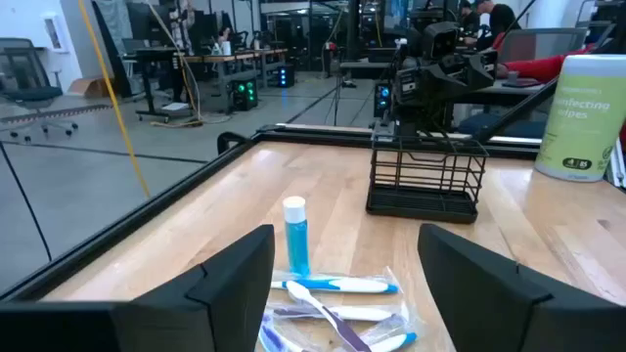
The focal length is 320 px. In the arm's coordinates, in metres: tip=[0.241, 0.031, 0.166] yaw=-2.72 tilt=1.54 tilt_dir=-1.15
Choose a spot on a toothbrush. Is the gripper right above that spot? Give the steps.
Toothbrush: at (298, 292)
Going straight down, the gripper lands: below the picture
Error right in the picture: about -0.029 m
Error up in the picture: about 0.149 m
Picture right, in the arm's axes = (cos(yaw), sin(yaw)) = (cos(-2.72), sin(-2.72)) = (-0.912, -0.409)
Picture up, in the arm's axes = (-sin(yaw), cos(yaw)) = (0.409, -0.912)
Move = error right * picture right + error up * picture up = -0.029 * (-0.912, -0.409) + 0.149 * (0.409, -0.912) = (0.087, -0.124) m
New position = tip + move = (0.241, 0.031) + (0.087, -0.124) = (0.328, -0.093) m
Length of the move = sqrt(0.087^2 + (-0.124)^2) = 0.151 m
Lined up (within 0.02 m)? 0.151 >= 0.02, so no
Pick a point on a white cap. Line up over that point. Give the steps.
White cap: at (294, 203)
Going straight down, the gripper lands: below the picture
Error right in the picture: about -0.033 m
Error up in the picture: about 0.190 m
Picture right, in the arm's axes = (cos(yaw), sin(yaw)) = (cos(-2.72), sin(-2.72)) = (-0.912, -0.409)
Picture up, in the arm's axes = (-sin(yaw), cos(yaw)) = (0.409, -0.912)
Move = error right * picture right + error up * picture up = -0.033 * (-0.912, -0.409) + 0.190 * (0.409, -0.912) = (0.108, -0.160) m
New position = tip + move = (0.241, 0.031) + (0.108, -0.160) = (0.349, -0.129) m
Length of the move = sqrt(0.108^2 + (-0.160)^2) = 0.193 m
Already lined up (within 0.02 m)? 0.193 >= 0.02, so no
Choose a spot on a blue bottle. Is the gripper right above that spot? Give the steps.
Blue bottle: at (296, 228)
Going straight down, the gripper lands: below the picture
Error right in the picture: about -0.031 m
Error up in the picture: about 0.184 m
Picture right, in the arm's axes = (cos(yaw), sin(yaw)) = (cos(-2.72), sin(-2.72)) = (-0.912, -0.409)
Picture up, in the arm's axes = (-sin(yaw), cos(yaw)) = (0.409, -0.912)
Move = error right * picture right + error up * picture up = -0.031 * (-0.912, -0.409) + 0.184 * (0.409, -0.912) = (0.104, -0.155) m
New position = tip + move = (0.241, 0.031) + (0.104, -0.155) = (0.345, -0.124) m
Length of the move = sqrt(0.104^2 + (-0.155)^2) = 0.187 m
Lined up (within 0.02 m)? 0.187 >= 0.02, so no
